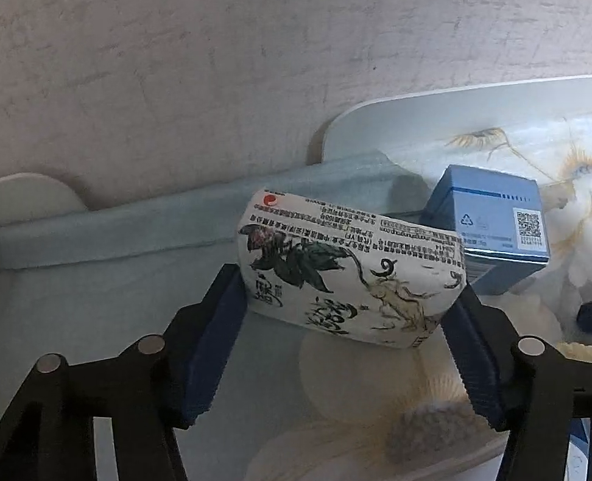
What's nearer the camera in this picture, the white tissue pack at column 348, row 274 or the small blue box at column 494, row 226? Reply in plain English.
The white tissue pack, by the look of it.

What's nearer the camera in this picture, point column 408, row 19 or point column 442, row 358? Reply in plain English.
Point column 408, row 19, by the look of it.

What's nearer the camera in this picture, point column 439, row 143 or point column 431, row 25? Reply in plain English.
Point column 431, row 25, by the look of it.

